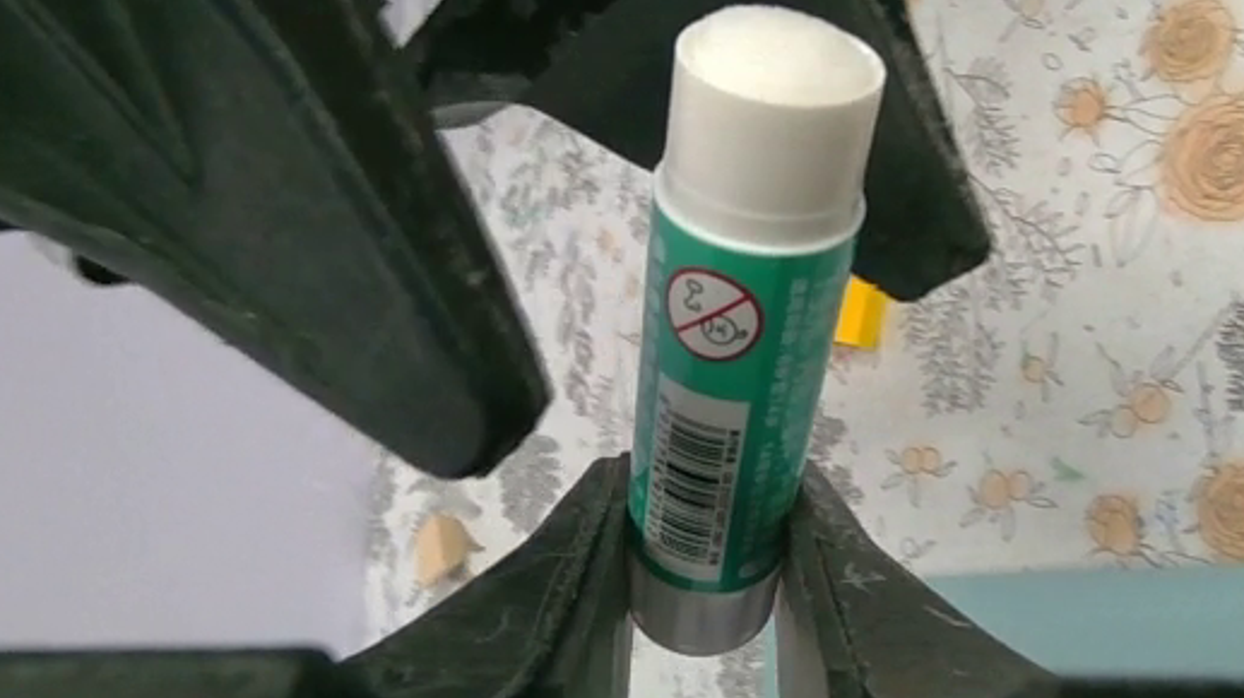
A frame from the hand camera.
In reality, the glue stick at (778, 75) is 1.7 centimeters wide.
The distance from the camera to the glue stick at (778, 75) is 8.1 centimeters.
